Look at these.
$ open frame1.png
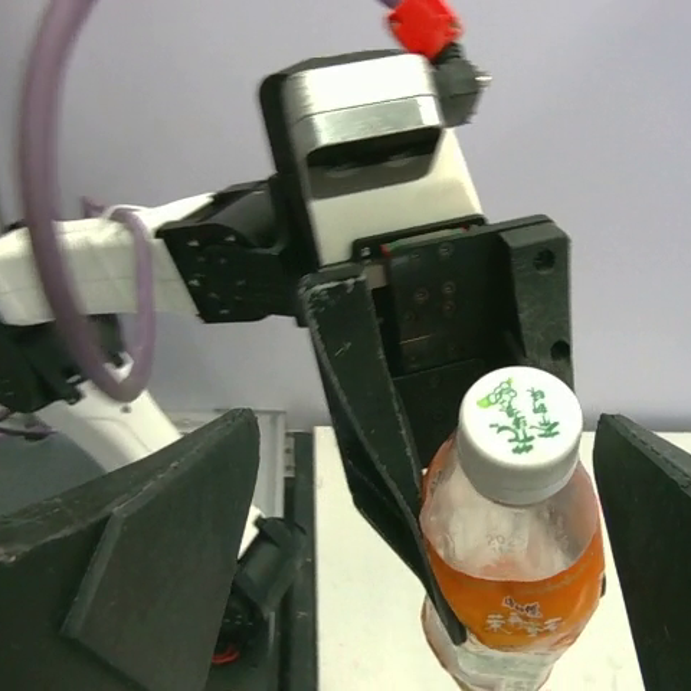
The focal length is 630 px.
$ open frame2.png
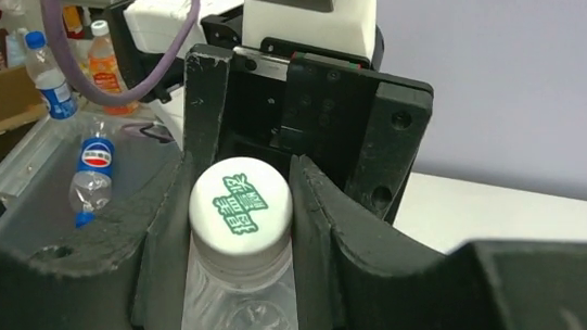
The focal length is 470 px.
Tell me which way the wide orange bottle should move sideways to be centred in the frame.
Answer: right
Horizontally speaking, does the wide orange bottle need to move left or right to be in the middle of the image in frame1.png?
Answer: left
